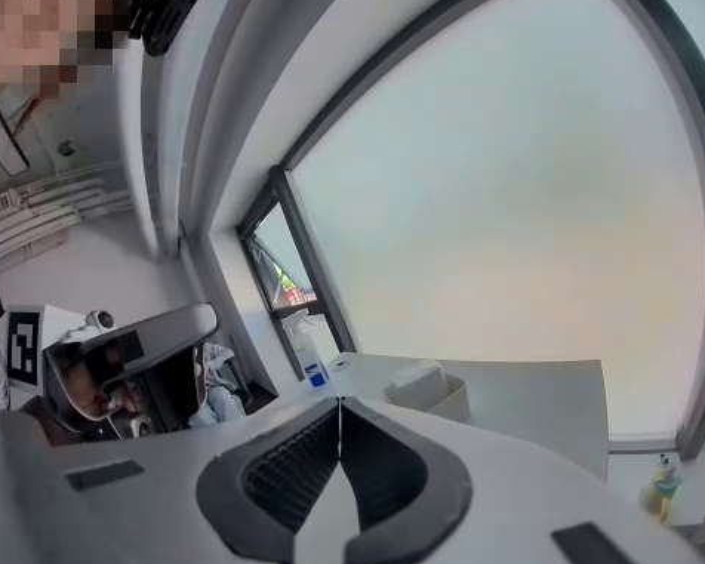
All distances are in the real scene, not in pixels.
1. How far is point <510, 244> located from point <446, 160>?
13.4 inches
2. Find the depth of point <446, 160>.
26.4 inches
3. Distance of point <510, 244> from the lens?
24.5 inches
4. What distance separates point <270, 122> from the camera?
30.3 inches
